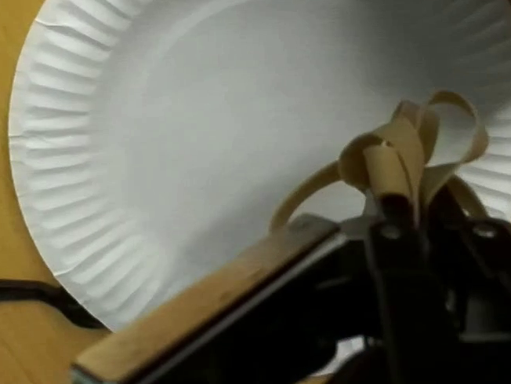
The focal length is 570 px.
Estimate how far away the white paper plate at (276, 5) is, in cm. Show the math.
True size ~ 21.7 cm
Edge pixels: (10, 147), (509, 8)
Size in the image = sqrt((509 - 10)**2 + (147 - 8)**2) = 518 px
Depth = focal length * true size / size in the image = 570 * 21.7 / 518 = 23.9 cm
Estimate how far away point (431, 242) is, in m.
0.15
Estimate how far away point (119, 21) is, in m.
0.23
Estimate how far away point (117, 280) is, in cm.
26.5
